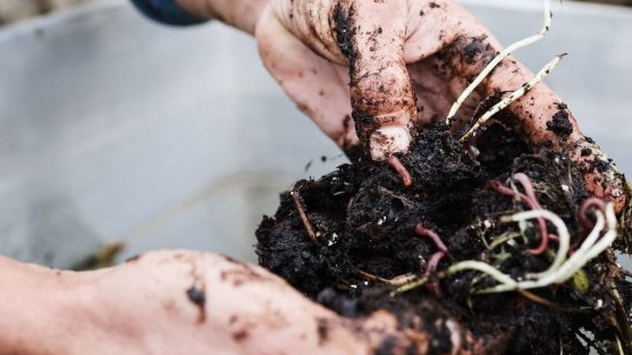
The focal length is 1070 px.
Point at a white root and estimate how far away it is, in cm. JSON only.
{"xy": [562, 267], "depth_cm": 42.4}
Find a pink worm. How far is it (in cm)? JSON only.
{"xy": [528, 202], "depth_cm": 43.8}
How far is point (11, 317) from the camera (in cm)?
40.4
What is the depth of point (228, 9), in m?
0.64
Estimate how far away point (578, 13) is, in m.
0.65
